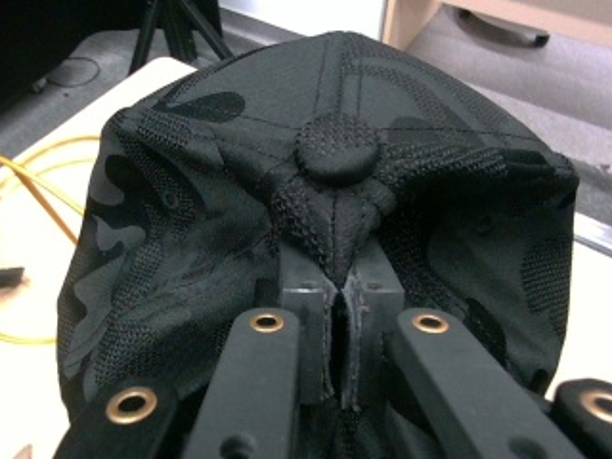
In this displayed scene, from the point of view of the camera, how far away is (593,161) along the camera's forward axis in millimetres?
1326

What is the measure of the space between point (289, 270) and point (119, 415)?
4.2 cm

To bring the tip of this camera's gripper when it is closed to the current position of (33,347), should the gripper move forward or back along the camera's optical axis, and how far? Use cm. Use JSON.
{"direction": "forward", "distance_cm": 32.4}

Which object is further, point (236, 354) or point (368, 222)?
point (368, 222)

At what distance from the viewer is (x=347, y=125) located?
0.095 meters

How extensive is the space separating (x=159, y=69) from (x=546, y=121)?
4.220 feet

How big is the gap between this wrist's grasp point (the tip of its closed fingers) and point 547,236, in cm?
6.9

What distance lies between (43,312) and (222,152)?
474 mm

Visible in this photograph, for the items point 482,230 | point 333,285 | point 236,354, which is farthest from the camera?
point 482,230

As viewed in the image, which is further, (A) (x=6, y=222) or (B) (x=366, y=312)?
(A) (x=6, y=222)

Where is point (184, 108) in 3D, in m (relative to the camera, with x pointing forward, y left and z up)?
(0.113, 0.033, 0.033)

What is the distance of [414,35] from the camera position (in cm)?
169.7

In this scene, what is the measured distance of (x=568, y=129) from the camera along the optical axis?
4.617 feet

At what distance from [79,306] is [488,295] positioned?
0.132 metres

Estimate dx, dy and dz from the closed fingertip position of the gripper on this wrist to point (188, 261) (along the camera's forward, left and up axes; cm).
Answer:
(0.6, 3.8, -0.3)

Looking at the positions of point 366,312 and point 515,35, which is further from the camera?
point 515,35

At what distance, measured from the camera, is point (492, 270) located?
4.94 inches

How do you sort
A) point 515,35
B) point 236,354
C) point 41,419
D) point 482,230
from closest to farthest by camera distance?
point 236,354
point 482,230
point 41,419
point 515,35

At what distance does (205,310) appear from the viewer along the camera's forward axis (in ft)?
0.346

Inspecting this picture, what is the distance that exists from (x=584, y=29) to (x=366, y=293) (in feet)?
4.630

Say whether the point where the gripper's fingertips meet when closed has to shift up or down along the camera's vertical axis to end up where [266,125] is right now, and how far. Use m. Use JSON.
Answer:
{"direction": "up", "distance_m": 0.032}

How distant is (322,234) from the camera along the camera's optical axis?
3.46 inches

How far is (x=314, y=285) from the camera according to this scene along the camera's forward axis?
0.082 meters

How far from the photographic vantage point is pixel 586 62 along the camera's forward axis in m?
1.613

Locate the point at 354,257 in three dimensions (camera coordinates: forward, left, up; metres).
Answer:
(0.089, -0.010, -0.006)

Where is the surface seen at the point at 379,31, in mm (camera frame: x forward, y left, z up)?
(1449, -254, 687)

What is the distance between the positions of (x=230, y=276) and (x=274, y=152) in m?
0.036
